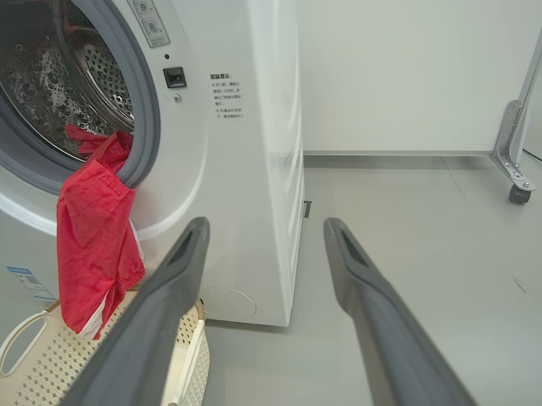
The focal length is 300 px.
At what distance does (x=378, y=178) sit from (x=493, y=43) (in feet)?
1.426

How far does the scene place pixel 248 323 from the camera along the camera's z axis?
0.544 metres

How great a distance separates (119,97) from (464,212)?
2.994 feet

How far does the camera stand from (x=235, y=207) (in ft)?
1.262

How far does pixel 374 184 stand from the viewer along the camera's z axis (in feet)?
3.139

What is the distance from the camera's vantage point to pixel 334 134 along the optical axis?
0.955 meters

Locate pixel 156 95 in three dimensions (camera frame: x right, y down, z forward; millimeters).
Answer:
(-131, -123, 334)

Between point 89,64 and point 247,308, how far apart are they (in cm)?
63.2

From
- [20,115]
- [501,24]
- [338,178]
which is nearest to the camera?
[20,115]

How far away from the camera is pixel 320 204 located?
2.920 ft

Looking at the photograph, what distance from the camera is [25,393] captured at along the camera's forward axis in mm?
380

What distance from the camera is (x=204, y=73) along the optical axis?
29.3 centimetres

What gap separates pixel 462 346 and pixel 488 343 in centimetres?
4.7

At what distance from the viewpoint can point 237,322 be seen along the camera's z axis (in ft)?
1.891

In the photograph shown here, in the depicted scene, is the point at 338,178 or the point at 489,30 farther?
the point at 338,178

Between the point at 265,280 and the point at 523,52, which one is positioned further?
the point at 523,52

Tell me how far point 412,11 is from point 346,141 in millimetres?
361

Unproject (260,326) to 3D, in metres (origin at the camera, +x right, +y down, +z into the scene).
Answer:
(-0.021, 0.244, 0.567)

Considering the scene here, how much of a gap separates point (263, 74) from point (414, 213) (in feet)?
2.231

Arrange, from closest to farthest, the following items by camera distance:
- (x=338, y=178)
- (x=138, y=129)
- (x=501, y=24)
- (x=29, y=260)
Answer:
(x=138, y=129) → (x=29, y=260) → (x=501, y=24) → (x=338, y=178)

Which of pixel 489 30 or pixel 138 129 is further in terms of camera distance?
pixel 489 30

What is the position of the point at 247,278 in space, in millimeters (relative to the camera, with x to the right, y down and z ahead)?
(-40, 121, 466)

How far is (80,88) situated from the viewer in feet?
2.051
